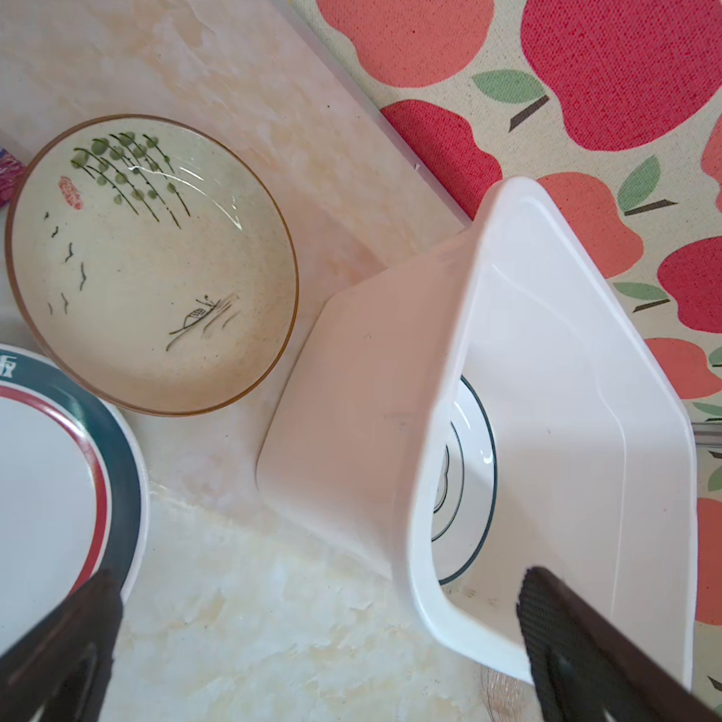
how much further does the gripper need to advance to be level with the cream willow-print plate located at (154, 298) 199 millimeters
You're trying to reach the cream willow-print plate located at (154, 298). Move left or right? left
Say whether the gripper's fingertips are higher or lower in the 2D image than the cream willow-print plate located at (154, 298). lower
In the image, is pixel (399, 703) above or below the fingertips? below
